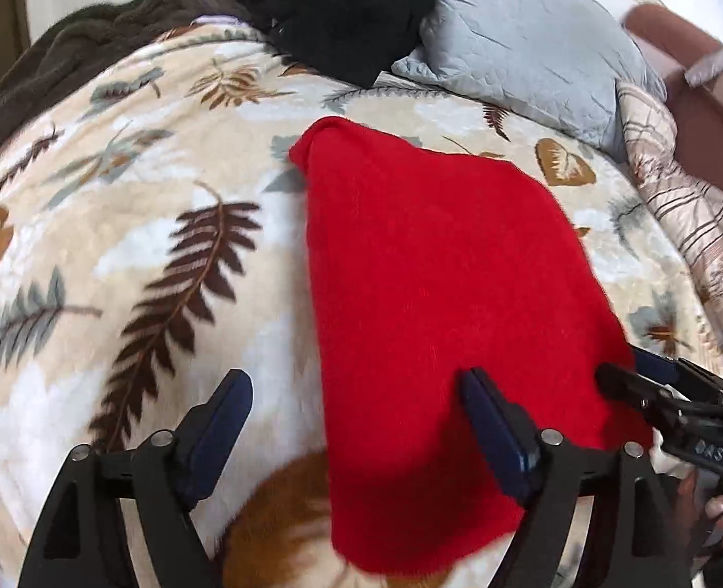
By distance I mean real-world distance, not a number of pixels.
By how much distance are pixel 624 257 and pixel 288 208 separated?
0.353 m

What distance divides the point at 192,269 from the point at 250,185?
86mm

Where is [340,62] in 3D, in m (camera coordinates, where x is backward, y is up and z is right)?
(-0.351, 0.316, -0.027)

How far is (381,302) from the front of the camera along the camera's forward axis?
0.427 ft

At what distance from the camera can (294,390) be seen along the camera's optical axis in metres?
0.150

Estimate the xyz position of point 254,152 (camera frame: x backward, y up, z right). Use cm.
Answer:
(-24.5, 12.2, -9.3)

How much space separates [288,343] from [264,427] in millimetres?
47

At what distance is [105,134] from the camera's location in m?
0.234

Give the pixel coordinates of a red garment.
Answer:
(438, 301)

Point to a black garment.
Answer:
(340, 6)

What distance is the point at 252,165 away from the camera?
0.774 feet

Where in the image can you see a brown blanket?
(87,47)

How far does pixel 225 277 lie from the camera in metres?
0.175

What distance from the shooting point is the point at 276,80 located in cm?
34.5

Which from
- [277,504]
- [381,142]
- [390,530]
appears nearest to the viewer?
[390,530]

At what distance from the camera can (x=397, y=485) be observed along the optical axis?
10.1 cm

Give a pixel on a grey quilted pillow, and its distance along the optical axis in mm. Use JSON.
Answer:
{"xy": [521, 37], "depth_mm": 334}

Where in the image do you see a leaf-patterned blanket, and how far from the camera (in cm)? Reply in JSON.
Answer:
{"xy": [154, 166], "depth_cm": 20.7}

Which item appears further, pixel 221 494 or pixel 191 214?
pixel 191 214

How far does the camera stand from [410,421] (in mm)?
109

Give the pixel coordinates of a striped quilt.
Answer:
[696,213]

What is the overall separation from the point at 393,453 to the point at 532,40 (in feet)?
1.929

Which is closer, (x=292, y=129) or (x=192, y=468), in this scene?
(x=192, y=468)
